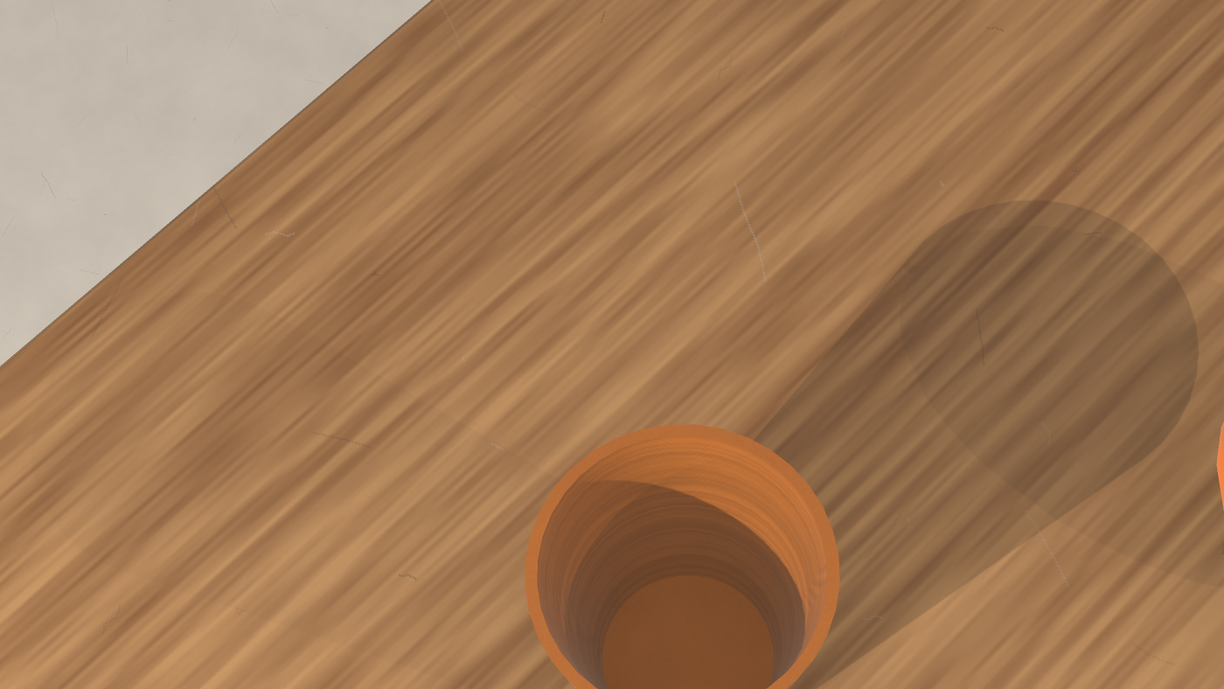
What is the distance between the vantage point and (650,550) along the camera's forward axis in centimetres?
59.2

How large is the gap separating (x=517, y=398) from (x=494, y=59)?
115mm

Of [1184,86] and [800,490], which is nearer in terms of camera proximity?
[800,490]

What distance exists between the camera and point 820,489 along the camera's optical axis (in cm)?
62.2

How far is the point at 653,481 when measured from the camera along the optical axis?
0.559 m

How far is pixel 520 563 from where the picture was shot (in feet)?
2.029

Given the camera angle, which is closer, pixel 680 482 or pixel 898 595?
pixel 680 482

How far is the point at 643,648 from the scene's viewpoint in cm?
60.3

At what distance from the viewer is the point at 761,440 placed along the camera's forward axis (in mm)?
629

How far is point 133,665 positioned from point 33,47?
2.974 ft

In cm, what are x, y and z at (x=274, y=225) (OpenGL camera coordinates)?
(-10.4, 3.7, -66.5)

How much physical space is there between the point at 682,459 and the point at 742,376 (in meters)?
0.092

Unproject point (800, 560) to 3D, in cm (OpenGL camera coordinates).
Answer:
(4.8, -5.5, -55.2)

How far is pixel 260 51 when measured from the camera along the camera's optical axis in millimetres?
1426

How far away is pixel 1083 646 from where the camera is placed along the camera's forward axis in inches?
23.65

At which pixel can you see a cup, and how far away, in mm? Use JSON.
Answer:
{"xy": [682, 565], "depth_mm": 604}

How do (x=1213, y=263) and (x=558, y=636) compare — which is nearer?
(x=558, y=636)

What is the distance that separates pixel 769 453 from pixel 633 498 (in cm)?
4.5
